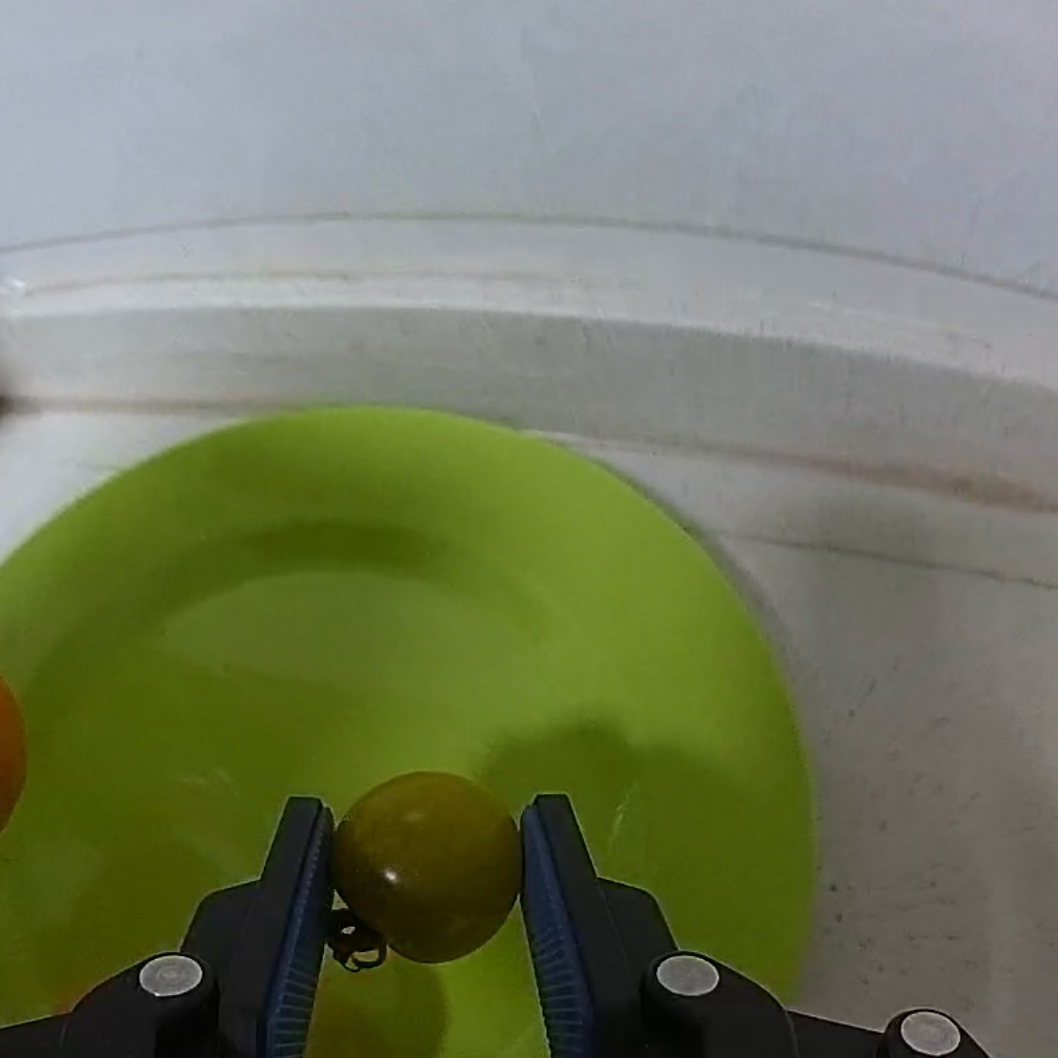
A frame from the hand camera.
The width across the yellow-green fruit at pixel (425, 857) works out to 27 millimetres.
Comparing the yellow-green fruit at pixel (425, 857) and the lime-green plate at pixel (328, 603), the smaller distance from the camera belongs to the yellow-green fruit.
